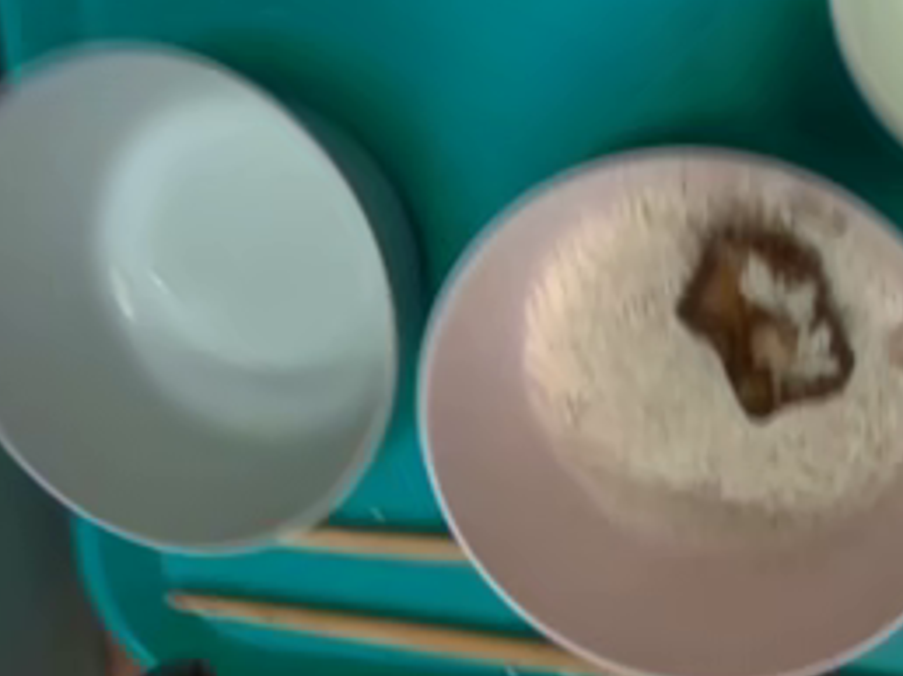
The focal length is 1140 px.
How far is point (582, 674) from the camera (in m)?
0.313
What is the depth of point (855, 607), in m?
0.250
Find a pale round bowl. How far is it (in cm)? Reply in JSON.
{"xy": [169, 257], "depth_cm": 30.8}
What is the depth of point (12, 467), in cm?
31.4
